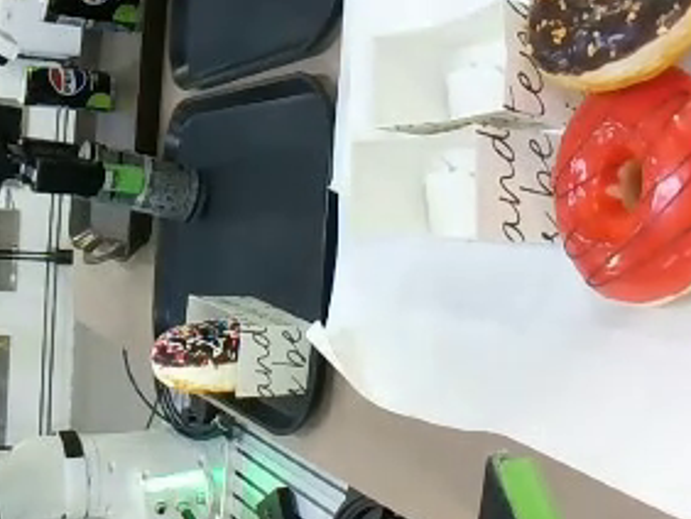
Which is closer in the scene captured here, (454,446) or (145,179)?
(454,446)

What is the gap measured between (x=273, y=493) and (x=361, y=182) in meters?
0.509

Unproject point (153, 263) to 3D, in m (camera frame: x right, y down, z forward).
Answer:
(-0.183, 0.004, 0.840)

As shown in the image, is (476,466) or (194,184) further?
(194,184)

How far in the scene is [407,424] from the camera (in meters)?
0.514

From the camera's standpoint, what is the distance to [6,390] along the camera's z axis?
3887mm

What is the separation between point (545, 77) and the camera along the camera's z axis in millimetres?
381

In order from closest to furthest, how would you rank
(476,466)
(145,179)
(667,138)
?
1. (667,138)
2. (476,466)
3. (145,179)

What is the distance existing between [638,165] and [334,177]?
262 millimetres

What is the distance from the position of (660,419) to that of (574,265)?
0.237 feet

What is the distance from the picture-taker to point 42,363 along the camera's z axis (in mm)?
3931

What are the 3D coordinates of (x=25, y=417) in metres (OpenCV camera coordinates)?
(-1.479, 0.752, 3.954)

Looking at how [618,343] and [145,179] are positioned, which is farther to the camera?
[145,179]

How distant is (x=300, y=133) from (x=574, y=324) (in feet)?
0.912

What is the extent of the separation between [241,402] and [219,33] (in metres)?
0.297

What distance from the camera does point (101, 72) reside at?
3.100 feet

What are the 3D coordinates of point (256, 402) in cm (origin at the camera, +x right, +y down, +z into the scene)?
(-6.5, 10.7, 66.0)

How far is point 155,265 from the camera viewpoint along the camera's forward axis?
81.5 centimetres

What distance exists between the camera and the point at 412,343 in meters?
0.473

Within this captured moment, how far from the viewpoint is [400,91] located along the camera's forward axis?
456 mm

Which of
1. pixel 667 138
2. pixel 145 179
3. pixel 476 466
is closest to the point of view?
pixel 667 138

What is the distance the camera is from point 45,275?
3.856 metres

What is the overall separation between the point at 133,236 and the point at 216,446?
0.306 meters
